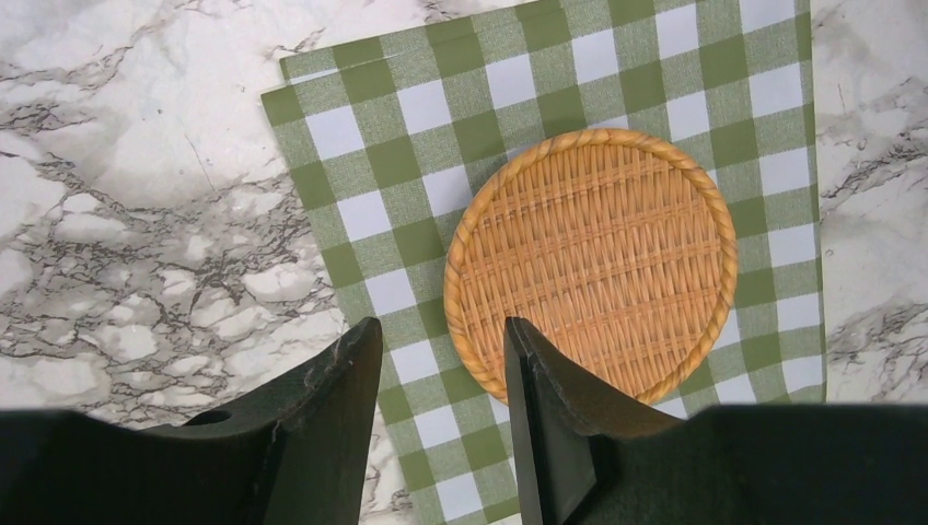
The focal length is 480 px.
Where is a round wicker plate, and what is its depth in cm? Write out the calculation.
Pixel: (594, 251)
Opposite edges: (447, 265), (737, 265)
Size in pixels = 737 - 447 = 290 px
Actual size: about 17.5 cm
Depth = focal length * actual size / size in pixels = 480 * 17.5 / 290 = 29.0 cm
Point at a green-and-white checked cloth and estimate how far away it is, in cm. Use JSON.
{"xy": [420, 104], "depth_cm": 25.9}
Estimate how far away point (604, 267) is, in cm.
28.7
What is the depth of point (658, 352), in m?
0.299
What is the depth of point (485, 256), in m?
0.270
